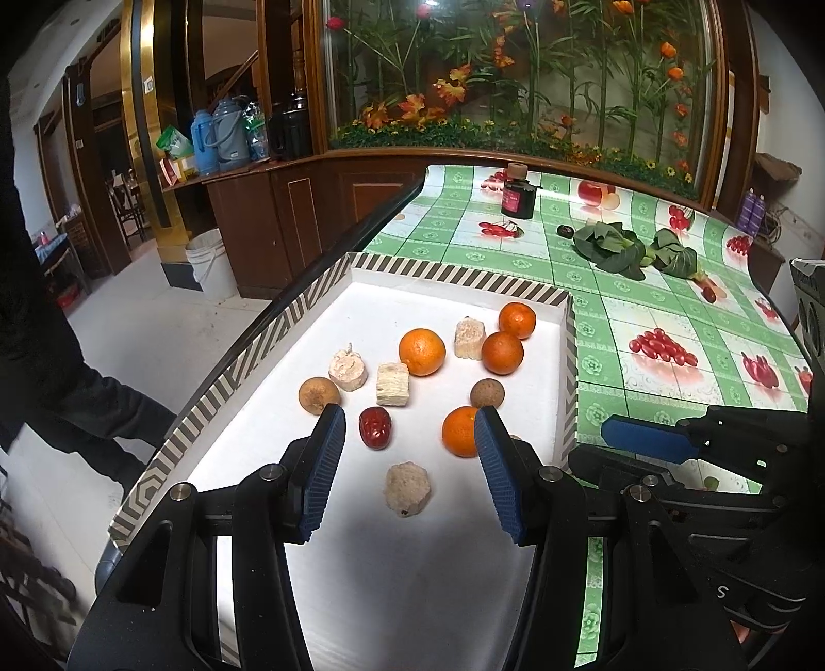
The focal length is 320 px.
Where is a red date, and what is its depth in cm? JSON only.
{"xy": [374, 422], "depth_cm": 18.8}
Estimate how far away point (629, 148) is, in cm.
94.4
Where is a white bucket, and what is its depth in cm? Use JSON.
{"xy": [207, 257], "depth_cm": 147.2}
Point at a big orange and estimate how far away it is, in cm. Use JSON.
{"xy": [422, 350], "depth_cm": 22.0}
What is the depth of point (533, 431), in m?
0.195
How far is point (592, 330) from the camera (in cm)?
27.5
